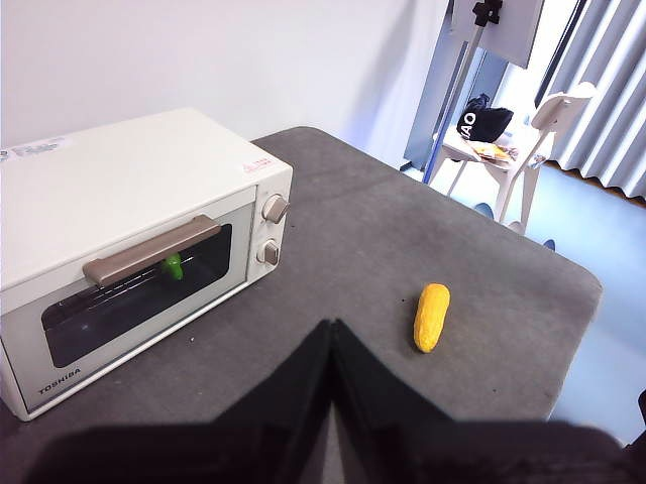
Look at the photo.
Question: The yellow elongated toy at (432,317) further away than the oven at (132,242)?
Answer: Yes

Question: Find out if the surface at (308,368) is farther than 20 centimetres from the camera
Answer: No

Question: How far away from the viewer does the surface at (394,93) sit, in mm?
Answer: 1567 millimetres

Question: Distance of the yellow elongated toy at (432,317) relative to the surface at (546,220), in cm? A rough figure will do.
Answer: 251 centimetres

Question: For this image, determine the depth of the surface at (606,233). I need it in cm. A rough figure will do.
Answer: 287 centimetres

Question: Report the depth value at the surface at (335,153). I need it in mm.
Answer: 1115 millimetres

